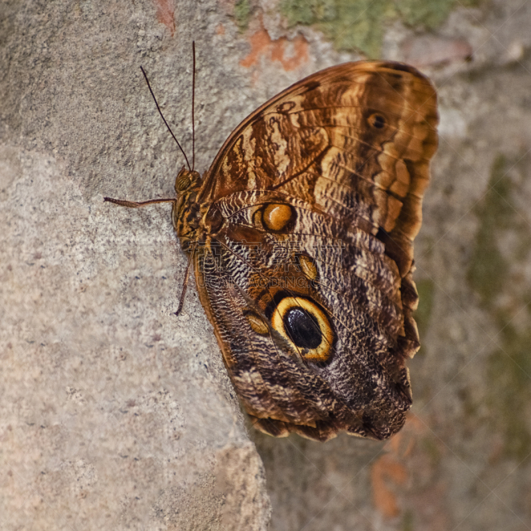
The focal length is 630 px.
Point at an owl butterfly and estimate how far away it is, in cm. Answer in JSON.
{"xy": [317, 249], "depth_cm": 13.2}
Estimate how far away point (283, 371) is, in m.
0.14
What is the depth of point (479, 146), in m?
0.17
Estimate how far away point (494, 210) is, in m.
0.17
